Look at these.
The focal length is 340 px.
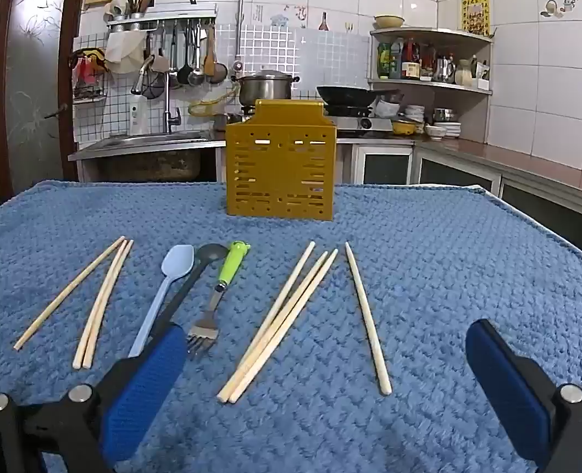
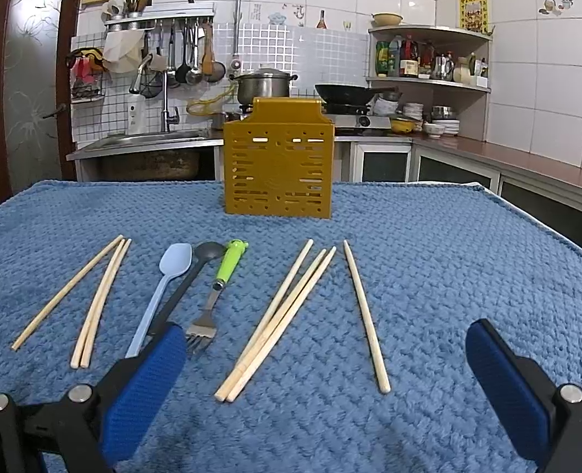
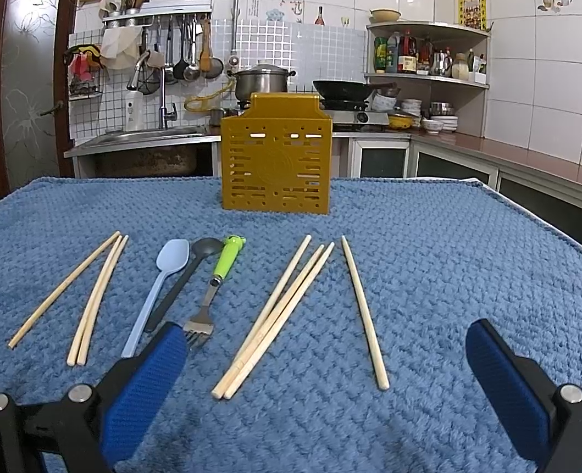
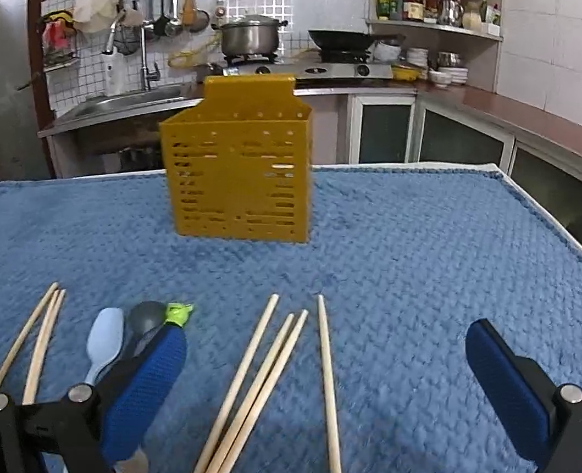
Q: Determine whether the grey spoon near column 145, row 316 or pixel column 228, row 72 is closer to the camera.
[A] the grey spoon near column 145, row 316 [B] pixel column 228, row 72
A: [A] the grey spoon near column 145, row 316
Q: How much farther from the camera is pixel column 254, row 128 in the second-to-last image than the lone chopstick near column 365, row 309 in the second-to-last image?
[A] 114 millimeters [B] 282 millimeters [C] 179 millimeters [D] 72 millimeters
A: [C] 179 millimeters
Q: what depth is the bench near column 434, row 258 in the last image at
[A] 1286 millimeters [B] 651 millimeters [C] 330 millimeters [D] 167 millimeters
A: [C] 330 millimeters
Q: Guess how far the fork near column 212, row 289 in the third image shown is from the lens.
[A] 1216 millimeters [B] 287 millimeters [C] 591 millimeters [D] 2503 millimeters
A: [B] 287 millimeters
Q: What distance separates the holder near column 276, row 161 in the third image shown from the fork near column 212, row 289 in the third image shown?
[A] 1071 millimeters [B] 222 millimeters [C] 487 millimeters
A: [B] 222 millimeters
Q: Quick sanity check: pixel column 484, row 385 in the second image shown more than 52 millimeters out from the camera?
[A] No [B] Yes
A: [B] Yes
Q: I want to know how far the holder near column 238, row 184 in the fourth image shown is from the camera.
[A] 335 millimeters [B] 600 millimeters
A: [A] 335 millimeters
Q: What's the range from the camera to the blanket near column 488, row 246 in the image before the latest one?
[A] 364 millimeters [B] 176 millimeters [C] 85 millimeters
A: [A] 364 millimeters
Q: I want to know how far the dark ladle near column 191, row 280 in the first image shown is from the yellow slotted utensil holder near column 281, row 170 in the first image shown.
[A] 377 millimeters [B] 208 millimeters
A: [B] 208 millimeters
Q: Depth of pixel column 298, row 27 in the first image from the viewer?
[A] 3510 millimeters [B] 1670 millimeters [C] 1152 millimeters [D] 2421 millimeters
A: [B] 1670 millimeters
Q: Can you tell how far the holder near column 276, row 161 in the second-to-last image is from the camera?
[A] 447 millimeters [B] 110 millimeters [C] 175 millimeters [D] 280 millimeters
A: [A] 447 millimeters
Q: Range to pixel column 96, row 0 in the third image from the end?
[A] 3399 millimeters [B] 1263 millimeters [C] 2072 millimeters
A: [B] 1263 millimeters
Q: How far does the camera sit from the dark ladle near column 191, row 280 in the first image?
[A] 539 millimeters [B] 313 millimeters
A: [B] 313 millimeters
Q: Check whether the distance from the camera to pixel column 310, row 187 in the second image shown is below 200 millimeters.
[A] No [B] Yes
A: [A] No
